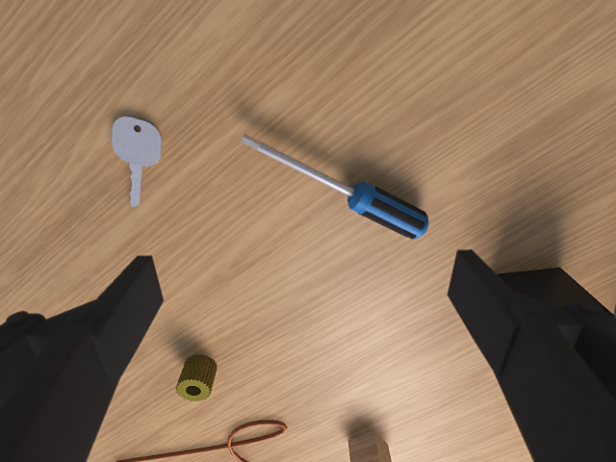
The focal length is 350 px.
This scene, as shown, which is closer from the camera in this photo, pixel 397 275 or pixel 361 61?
pixel 361 61

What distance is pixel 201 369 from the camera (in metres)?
0.272

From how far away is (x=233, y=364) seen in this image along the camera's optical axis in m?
0.289

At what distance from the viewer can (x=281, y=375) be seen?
0.973 ft

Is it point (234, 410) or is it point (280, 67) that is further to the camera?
point (234, 410)

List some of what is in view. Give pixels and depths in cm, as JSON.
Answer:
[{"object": "screwdriver", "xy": [359, 196], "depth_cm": 19.8}, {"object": "block", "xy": [369, 449], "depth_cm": 32.5}, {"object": "gear", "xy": [198, 376], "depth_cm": 26.6}, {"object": "key", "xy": [137, 148], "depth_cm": 19.7}]

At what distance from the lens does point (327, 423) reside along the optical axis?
330mm

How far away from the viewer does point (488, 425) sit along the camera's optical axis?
0.335m

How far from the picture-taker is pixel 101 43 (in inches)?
6.87

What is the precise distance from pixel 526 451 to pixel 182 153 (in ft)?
1.427

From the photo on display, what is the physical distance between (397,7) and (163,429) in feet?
1.270

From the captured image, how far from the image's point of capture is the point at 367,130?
0.646ft

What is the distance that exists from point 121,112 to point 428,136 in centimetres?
17.3

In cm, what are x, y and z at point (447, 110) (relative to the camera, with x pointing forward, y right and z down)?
(19.2, 7.7, -6.7)

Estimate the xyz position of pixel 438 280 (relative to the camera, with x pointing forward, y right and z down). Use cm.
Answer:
(24.9, 9.4, 3.6)

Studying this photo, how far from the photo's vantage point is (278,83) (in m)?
0.184

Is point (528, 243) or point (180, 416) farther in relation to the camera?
point (180, 416)

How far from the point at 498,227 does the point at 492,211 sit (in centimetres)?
1.4
